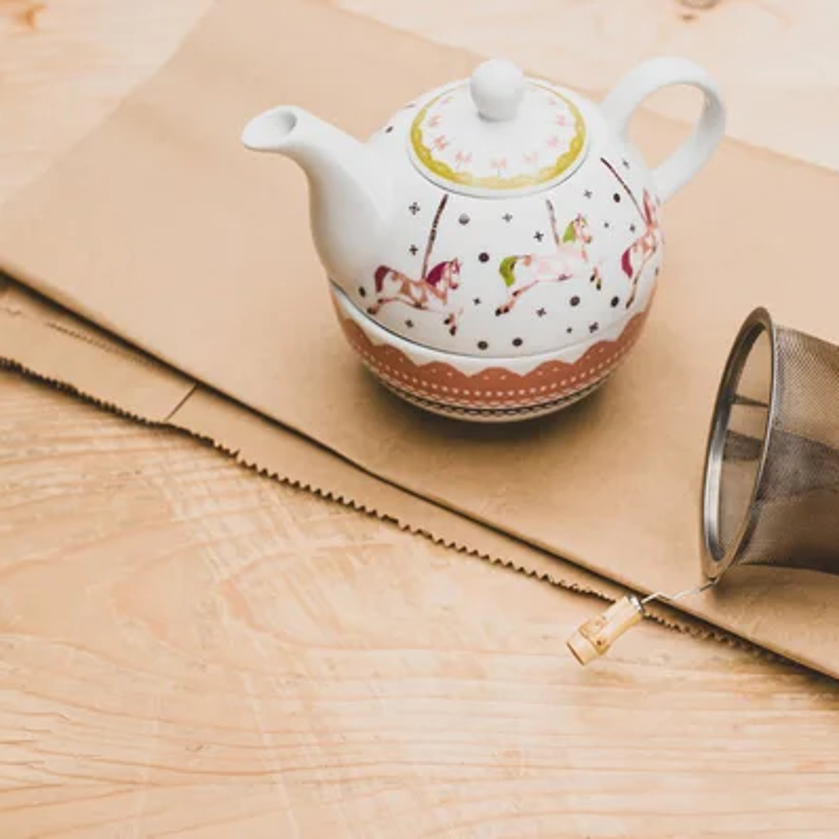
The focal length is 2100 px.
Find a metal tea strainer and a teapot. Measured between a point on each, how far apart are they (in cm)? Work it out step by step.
Metal tea strainer: pixel (804, 464), depth ≈ 66.9 cm
Teapot: pixel (494, 235), depth ≈ 67.2 cm
Difference across the image ≈ 12.3 cm
Depth difference = 67.2 - 66.9 = 0.3 cm
Total distance = √(difference across the image² + depth difference²) = √(12.3² + 0.3²) = 12.3 cm
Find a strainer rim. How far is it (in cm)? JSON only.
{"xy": [722, 435], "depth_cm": 73.0}
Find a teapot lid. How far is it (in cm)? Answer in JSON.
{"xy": [498, 133], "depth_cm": 68.1}
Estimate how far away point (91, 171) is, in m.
0.839
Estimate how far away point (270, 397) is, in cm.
76.0
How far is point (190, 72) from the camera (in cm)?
88.2
